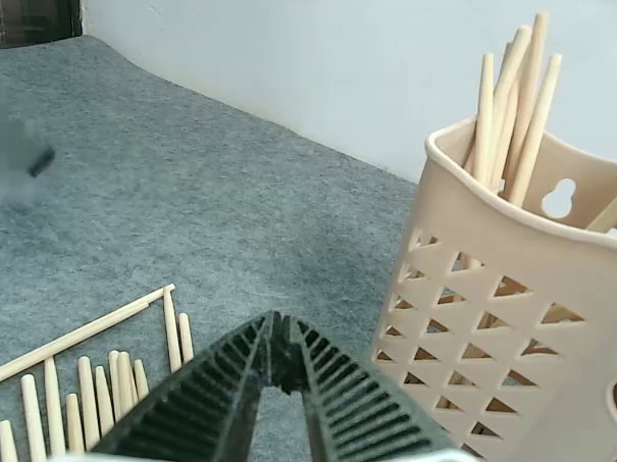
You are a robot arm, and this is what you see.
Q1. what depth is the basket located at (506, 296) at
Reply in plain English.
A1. The camera is 146 millimeters from the basket located at (506, 296).

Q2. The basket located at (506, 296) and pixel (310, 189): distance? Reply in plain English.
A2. Best guess: 304 millimeters.

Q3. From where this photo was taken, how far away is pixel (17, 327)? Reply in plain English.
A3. Depth: 253 millimeters.

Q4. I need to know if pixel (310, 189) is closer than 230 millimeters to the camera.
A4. no

